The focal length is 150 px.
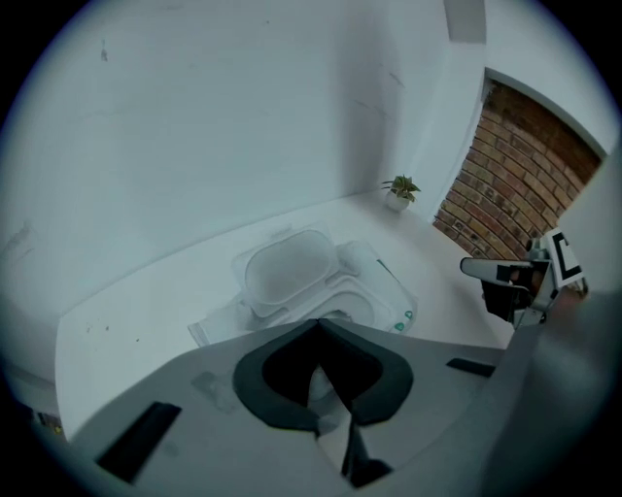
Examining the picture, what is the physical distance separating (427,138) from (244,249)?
0.723m

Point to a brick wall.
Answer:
(516, 165)

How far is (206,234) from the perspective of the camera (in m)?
0.184

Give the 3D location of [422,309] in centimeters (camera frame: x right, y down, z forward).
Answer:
(14.1, 7.9, 15.4)

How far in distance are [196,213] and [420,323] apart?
1.012ft

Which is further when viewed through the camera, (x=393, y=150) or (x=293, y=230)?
(x=393, y=150)

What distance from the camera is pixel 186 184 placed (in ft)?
0.423

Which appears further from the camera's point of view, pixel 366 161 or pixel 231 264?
pixel 366 161

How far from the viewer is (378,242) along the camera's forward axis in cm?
23.6

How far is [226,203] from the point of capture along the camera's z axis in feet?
0.586

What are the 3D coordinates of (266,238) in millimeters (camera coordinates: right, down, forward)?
(-66, -14, 208)

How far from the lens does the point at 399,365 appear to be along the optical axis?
0.048m

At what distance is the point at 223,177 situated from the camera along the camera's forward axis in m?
0.154

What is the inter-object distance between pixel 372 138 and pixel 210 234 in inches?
14.50

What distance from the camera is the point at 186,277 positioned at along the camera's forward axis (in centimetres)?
14.2

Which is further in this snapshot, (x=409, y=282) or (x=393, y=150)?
(x=393, y=150)

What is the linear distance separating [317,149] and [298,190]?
77 mm

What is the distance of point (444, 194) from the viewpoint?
0.563 meters
